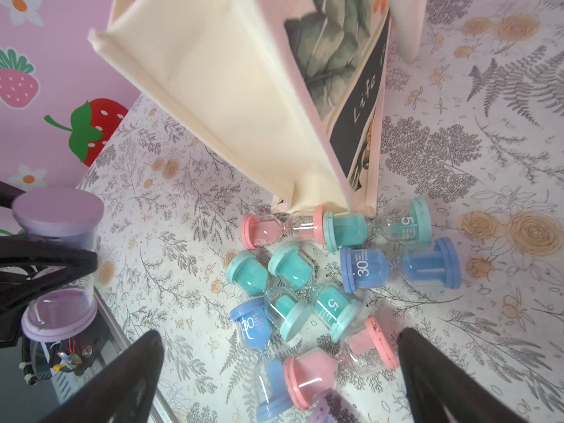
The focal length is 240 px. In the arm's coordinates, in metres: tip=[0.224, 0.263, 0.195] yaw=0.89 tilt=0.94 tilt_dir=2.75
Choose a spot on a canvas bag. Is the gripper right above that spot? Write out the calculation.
Canvas bag: pixel (238, 98)
Going straight down, the gripper lands at: (338, 334)
Gap right in the picture ~ -0.030 m
Gap up in the picture ~ 0.134 m
Picture right, in the arm's axes = (cos(yaw), sin(yaw)) = (cos(0.89), sin(0.89)) = (0.629, 0.777)
Picture up, in the arm's axes = (-sin(yaw), cos(yaw)) = (-0.777, 0.629)
Move = gap right * picture right + gap up * picture up = -0.030 * (0.629, 0.777) + 0.134 * (-0.777, 0.629) = (-0.123, 0.061) m
New position = tip + move = (0.224, 0.263) + (-0.123, 0.061) = (0.101, 0.324) m
Distance to move = sqrt((-0.123)**2 + 0.061**2) = 0.137 m
Lined up (within 0.02 m)? 0.137 >= 0.02, so no
